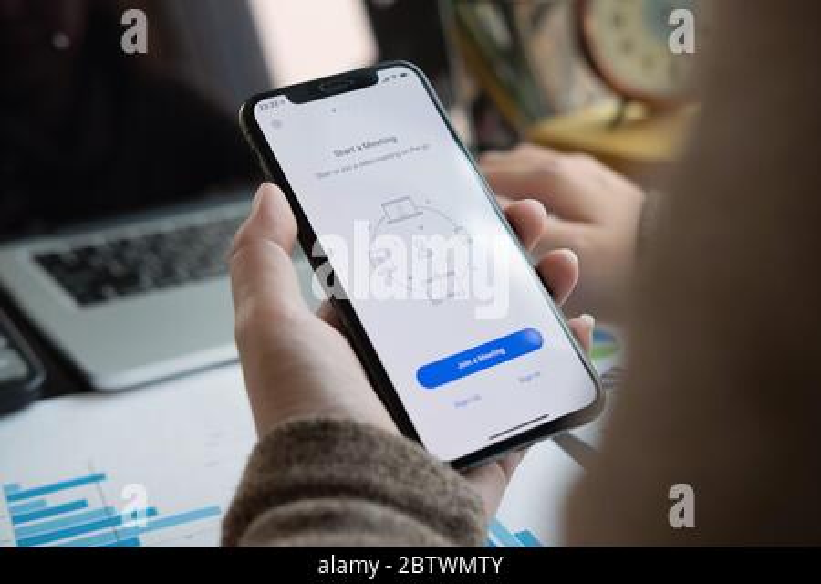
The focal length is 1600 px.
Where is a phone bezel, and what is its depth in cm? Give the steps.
Position in the image: (345, 305)
Edge pixels: (287, 86), (524, 444)
Apparent size = √((524 - 287)² + (444 - 86)²) = 429 px
Physical size ≈ 13.5 cm
Depth = focal length × physical size / apparent size = 1600 × 13.5 / 429 = 50.3 cm
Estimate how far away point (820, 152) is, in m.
0.332
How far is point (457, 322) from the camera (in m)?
0.513
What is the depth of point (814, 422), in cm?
34.5
